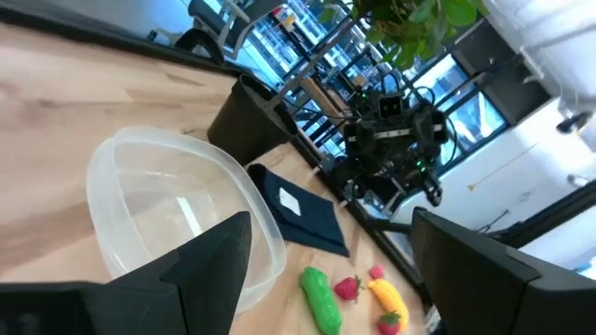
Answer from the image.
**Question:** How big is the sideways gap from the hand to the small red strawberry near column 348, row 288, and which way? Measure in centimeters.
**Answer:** 5.9 centimetres to the right

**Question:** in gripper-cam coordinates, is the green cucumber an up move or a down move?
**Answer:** Down

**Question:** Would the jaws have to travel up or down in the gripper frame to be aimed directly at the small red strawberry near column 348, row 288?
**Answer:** Down

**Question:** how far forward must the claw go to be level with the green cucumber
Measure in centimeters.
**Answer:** 21.5 centimetres

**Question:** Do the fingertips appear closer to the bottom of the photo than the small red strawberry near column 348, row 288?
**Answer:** No

